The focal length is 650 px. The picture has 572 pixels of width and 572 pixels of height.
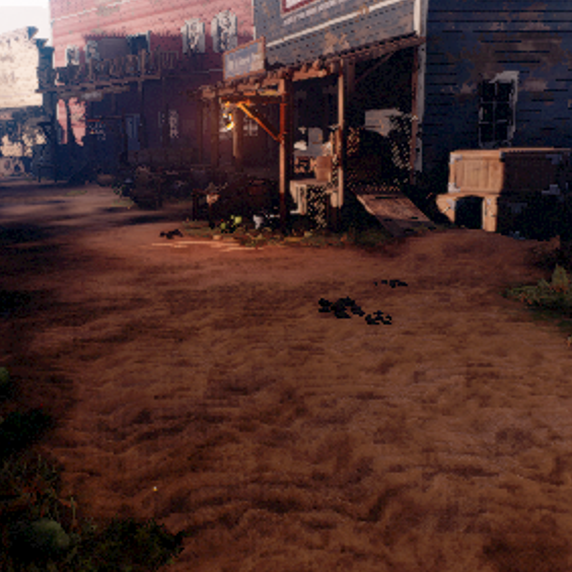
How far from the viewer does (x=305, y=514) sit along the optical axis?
14.1ft

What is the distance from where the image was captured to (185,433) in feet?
17.7

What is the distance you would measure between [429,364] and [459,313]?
1.99m

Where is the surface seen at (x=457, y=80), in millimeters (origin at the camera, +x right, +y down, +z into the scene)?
(3624, -4533, 14909)

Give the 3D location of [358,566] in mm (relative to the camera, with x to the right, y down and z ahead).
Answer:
(379, 1604, 3873)

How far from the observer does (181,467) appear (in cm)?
483

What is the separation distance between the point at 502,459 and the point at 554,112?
1298 cm

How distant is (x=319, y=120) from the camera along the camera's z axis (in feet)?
62.3

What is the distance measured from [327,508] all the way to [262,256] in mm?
8354

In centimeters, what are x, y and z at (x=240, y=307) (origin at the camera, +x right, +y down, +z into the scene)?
(-69, 29, 913)

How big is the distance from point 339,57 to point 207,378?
9313 mm

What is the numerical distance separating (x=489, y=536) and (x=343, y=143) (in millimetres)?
10784

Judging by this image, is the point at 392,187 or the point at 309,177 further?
the point at 309,177

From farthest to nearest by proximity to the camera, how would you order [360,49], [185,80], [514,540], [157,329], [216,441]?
[185,80] → [360,49] → [157,329] → [216,441] → [514,540]

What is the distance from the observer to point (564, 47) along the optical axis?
1580 cm

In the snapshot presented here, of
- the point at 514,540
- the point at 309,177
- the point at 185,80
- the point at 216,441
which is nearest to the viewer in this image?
the point at 514,540

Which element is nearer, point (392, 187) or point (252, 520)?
point (252, 520)

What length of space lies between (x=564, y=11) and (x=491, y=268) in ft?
25.6

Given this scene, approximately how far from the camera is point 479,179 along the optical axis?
14120 millimetres

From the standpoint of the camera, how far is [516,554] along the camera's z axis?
4.06 metres

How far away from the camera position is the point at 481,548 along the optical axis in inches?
161

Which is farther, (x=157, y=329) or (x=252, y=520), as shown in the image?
(x=157, y=329)

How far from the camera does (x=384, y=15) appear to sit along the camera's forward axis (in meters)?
15.4
